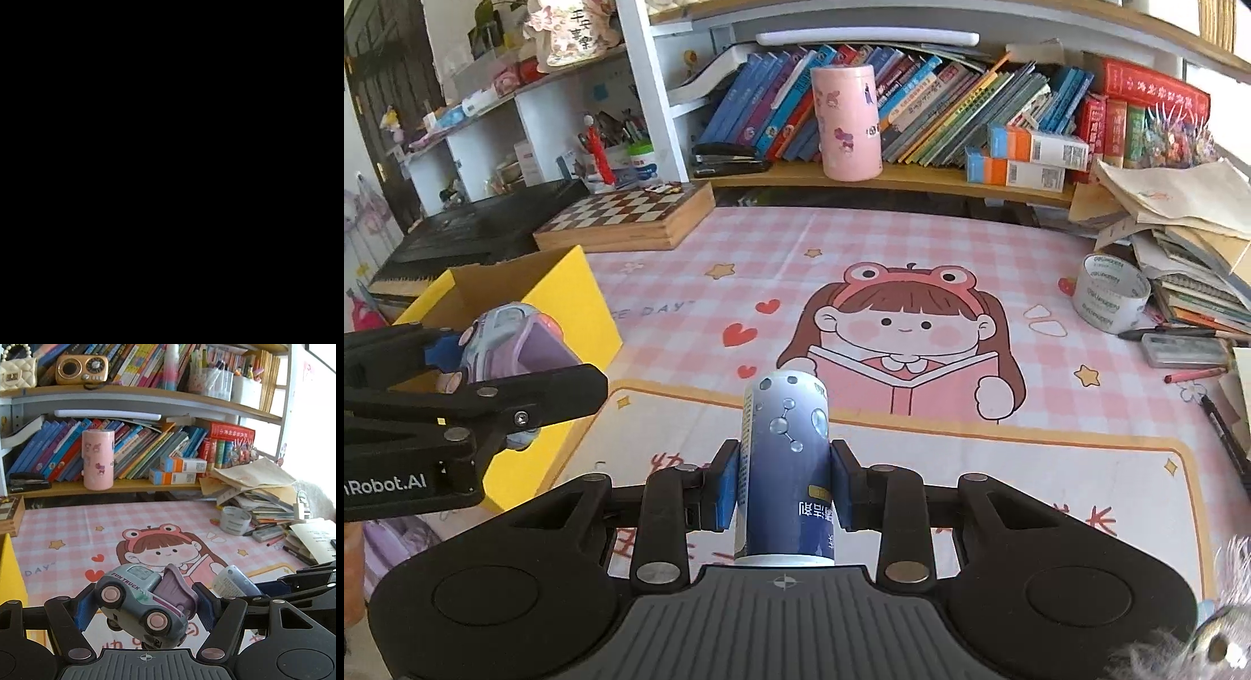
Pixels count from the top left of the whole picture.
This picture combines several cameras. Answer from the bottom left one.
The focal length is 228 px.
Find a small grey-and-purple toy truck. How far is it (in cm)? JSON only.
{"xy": [141, 606], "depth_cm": 10.9}
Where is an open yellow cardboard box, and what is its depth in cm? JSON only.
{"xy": [8, 565], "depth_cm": 22.5}
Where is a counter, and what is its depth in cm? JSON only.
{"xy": [73, 523], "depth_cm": 51.9}
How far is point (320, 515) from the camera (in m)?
0.97
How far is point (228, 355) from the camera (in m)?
0.56
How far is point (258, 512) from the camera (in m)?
0.57
